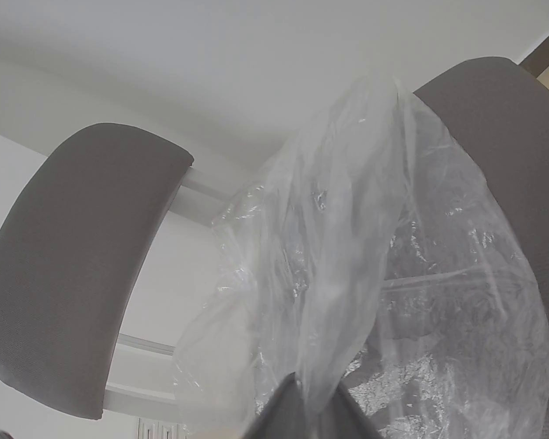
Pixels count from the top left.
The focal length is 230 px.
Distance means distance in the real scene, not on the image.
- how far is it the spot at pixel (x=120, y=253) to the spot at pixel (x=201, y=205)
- It comes to 14.8 cm.
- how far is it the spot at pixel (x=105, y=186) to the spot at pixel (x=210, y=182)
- It comes to 16.0 cm.
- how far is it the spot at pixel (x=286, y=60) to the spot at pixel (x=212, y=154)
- It comes to 27.3 cm.
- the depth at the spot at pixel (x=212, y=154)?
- Roughly 56.0 cm.
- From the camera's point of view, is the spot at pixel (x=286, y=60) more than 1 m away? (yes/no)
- no
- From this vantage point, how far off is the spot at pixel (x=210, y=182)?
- That's 38.0 cm.
